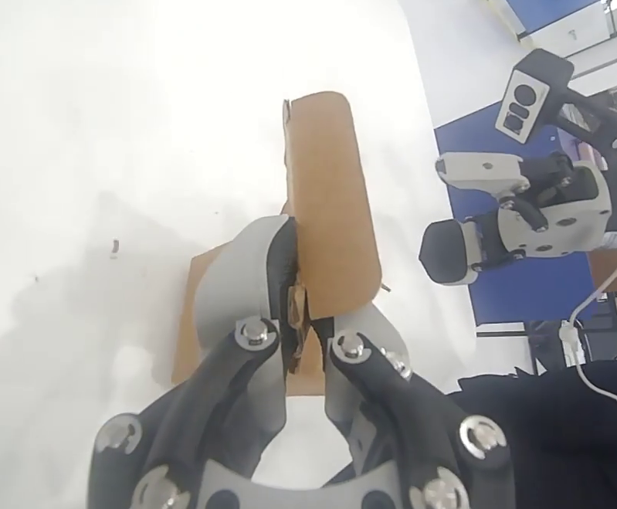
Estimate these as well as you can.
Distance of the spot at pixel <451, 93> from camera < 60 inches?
nope
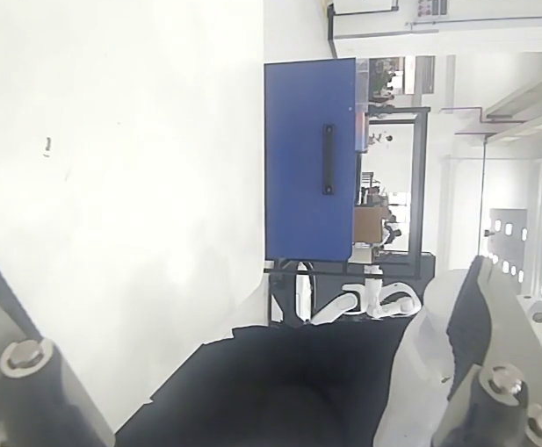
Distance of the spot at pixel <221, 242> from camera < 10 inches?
nope
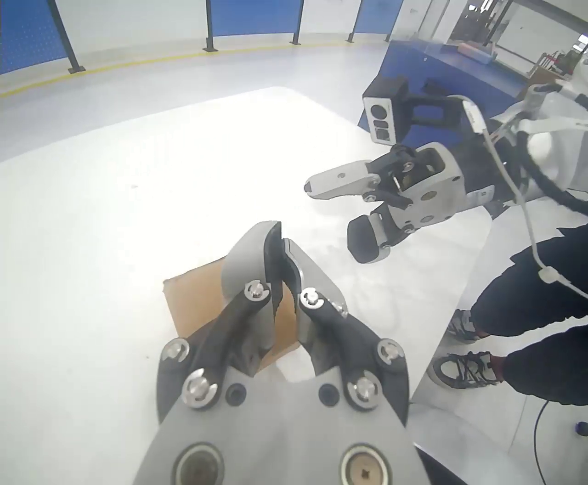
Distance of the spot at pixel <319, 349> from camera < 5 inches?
yep
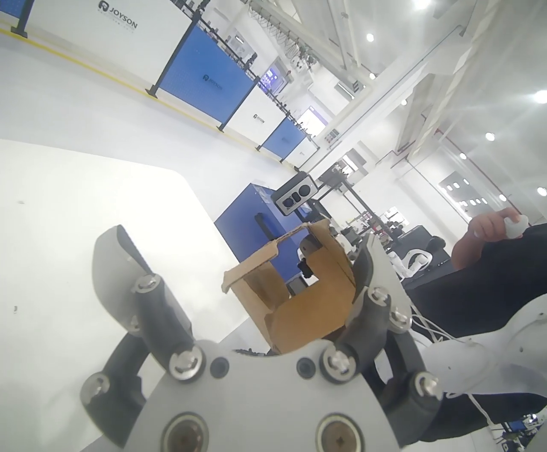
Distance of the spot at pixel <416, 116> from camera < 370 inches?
yep
